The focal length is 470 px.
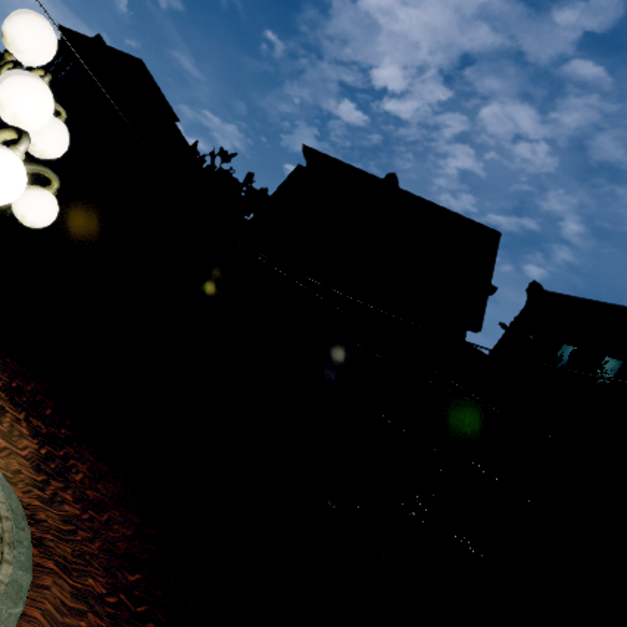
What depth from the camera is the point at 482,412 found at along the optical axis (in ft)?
51.8

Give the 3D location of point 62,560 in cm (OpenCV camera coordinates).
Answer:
(-313, 304, 547)

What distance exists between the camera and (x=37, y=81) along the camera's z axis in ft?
6.37

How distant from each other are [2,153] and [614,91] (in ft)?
343

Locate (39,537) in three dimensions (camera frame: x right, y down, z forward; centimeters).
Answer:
(-344, 279, 547)

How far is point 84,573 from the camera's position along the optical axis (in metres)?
5.58

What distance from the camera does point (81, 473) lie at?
784 cm

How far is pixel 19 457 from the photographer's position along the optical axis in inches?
264

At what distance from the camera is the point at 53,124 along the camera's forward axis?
95.4 inches

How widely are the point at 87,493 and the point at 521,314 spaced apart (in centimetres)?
2002

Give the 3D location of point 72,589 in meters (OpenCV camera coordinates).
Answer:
(-2.83, 3.21, 5.16)

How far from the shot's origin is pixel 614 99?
85550mm

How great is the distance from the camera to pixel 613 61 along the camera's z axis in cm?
8577

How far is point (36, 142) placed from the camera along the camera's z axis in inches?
94.3
